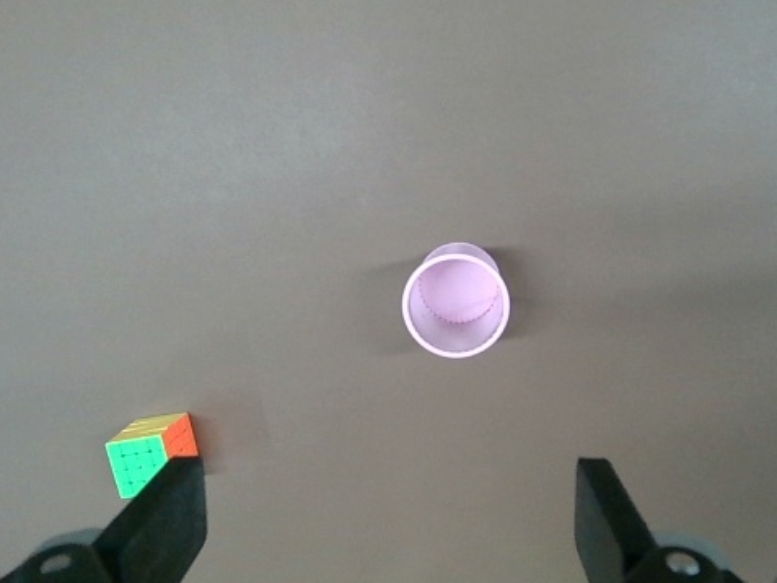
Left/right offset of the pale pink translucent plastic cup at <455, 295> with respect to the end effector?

3.4 cm right

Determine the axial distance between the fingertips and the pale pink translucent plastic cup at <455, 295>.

~44.7 cm

